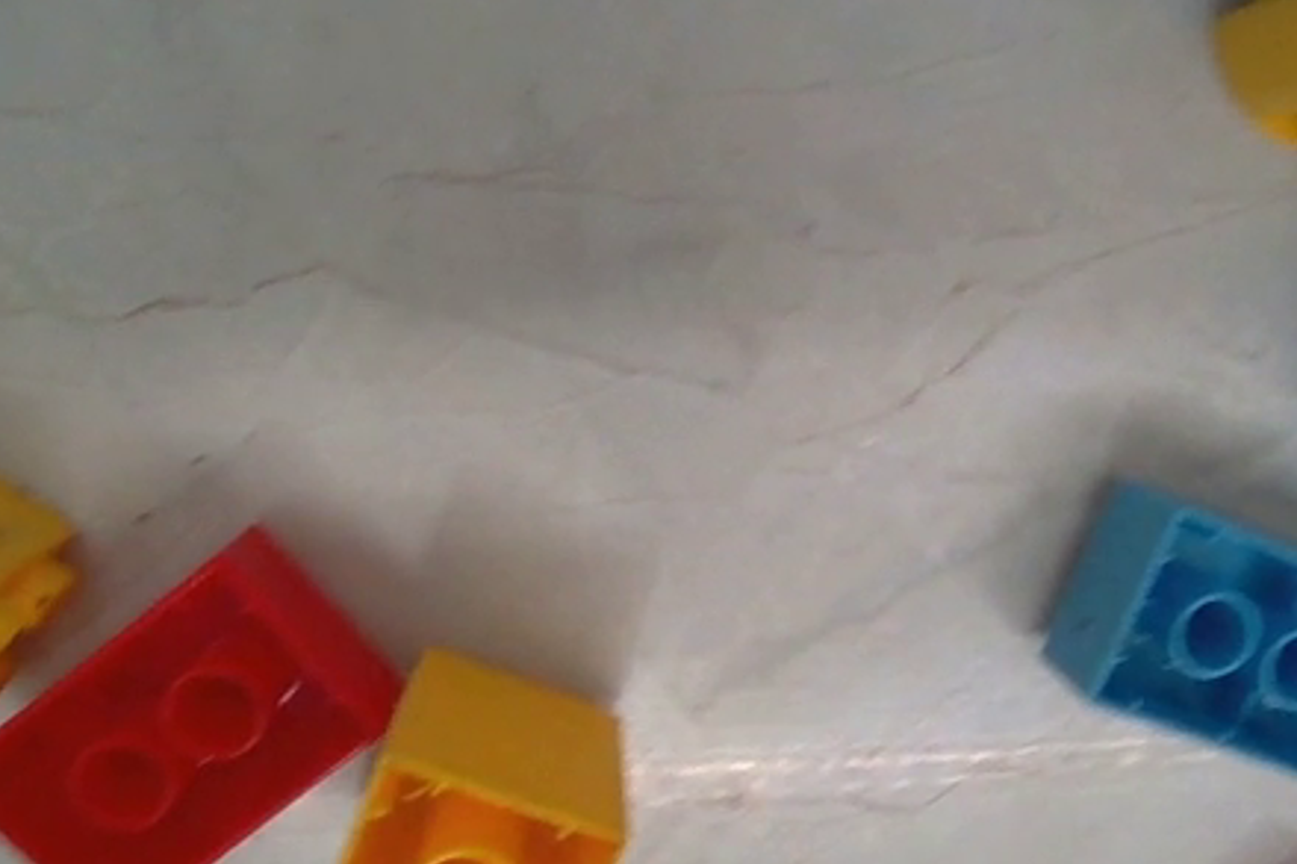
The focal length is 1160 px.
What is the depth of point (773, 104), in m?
0.164
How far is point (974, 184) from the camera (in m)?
0.170
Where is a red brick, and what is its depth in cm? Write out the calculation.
Location: (163, 741)
Edges: (104, 646), (252, 834)
Size in the image = √((252 - 104)² + (834 - 646)²) = 239 px
Real size ≈ 3.1 cm
Depth = focal length × real size / size in the image = 1160 × 3.1 / 239 = 15.0 cm
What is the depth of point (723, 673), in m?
0.183
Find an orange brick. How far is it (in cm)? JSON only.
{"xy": [479, 835], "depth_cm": 14.4}
